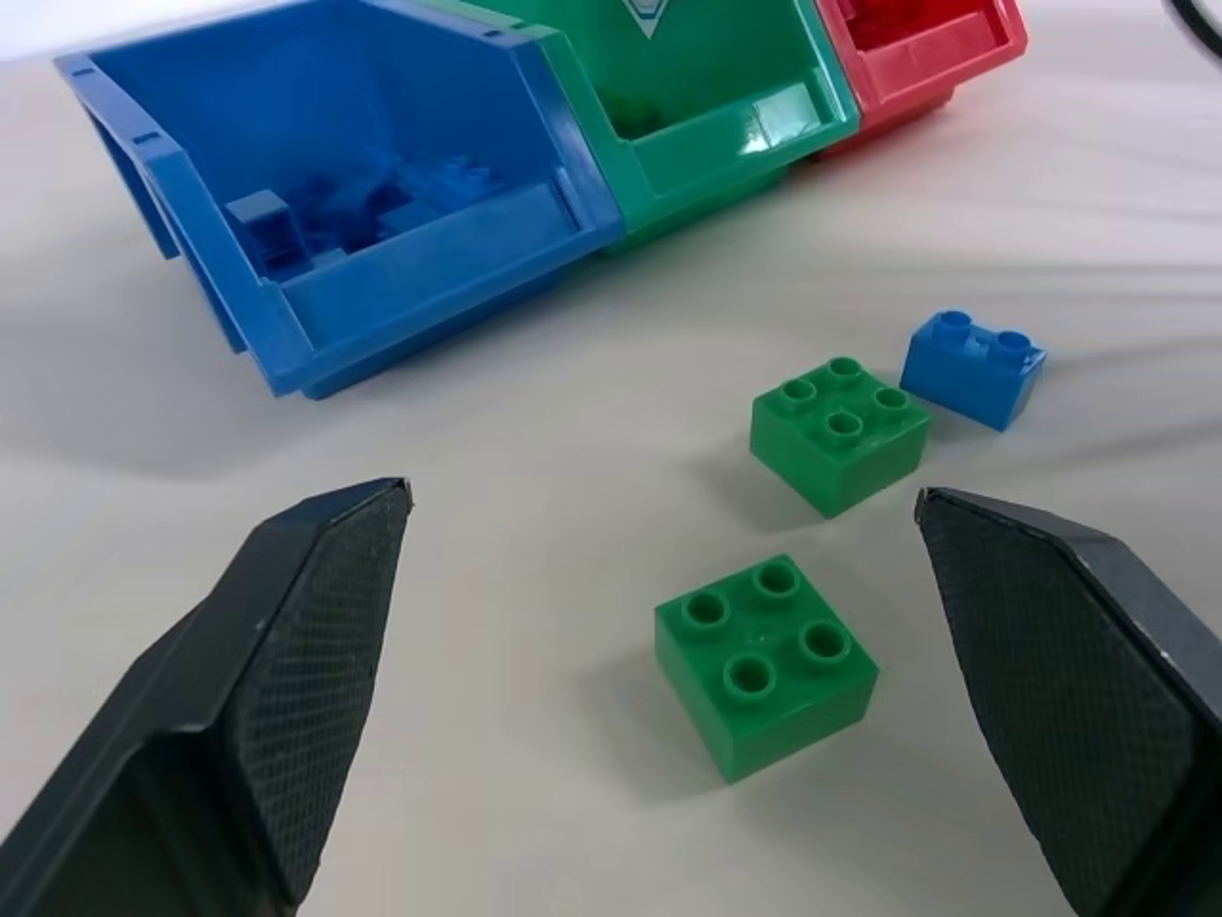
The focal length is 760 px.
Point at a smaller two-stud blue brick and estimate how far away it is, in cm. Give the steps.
Pixel: (978, 363)
Opposite edges: (912, 340), (1029, 391)
Span in pixels = sqrt((1029 - 912)**2 + (391 - 340)**2) = 128 px
Actual span ~ 3.3 cm
Distance from the camera = focal length * actual span / span in pixels = 760 * 3.3 / 128 = 19.6 cm
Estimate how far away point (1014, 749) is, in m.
0.079
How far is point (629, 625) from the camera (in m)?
0.162
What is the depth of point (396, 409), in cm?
22.4
